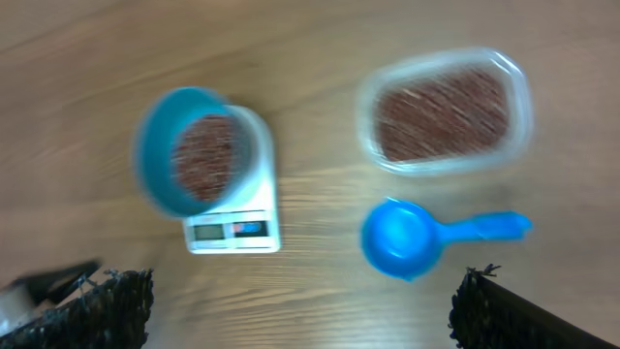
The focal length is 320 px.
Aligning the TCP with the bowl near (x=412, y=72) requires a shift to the right.
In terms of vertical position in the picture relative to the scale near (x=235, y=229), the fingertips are further down.
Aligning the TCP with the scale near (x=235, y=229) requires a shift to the left.
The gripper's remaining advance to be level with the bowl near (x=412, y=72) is 28.7 cm.
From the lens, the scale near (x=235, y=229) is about 46.4 cm away.
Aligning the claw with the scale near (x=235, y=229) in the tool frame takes 10.8 cm left and 19.7 cm down.
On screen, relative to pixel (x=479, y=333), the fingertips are higher.
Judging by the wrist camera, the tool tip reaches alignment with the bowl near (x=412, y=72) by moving up.
